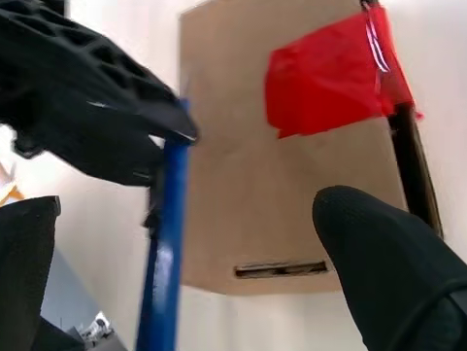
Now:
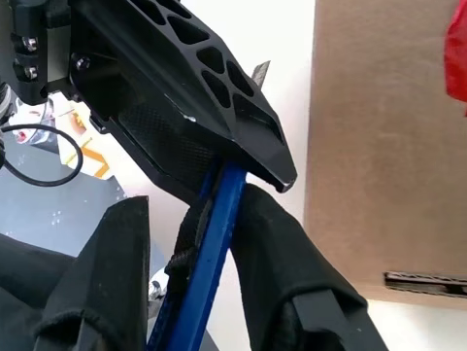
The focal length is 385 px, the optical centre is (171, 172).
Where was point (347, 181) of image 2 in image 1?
[205, 196]
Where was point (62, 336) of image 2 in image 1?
on the gripper
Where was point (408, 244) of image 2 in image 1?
[248, 241]
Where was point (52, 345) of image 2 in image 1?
on the gripper
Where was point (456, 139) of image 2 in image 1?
[274, 156]
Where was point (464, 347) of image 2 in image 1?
[313, 322]
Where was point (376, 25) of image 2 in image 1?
[220, 72]
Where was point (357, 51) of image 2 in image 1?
[209, 92]
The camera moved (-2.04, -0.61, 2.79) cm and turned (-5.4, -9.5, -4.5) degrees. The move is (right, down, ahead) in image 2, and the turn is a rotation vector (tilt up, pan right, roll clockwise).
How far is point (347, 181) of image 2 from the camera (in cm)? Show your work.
In image 1: (205, 196)
Lens distortion: small
Without the rotation = (205, 196) rotated by (5.4, 9.5, 4.5) degrees = (270, 165)
Parallax in x = 270 - 347 = -77 px
Pixels from centre = 270 - 171 = 99 px
Depth = (focal length * move right - pixels from centre * move ahead) / parallax = (385 * (-2.04) - 99 * 2.79) / (-77) = (-785.4 - 276.21) / (-77) = -1061.61 / (-77) = 13.8 cm
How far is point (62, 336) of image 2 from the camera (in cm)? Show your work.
In image 1: it moves with the camera, so can't triangulate
Depth by eye ~ 5.8 cm
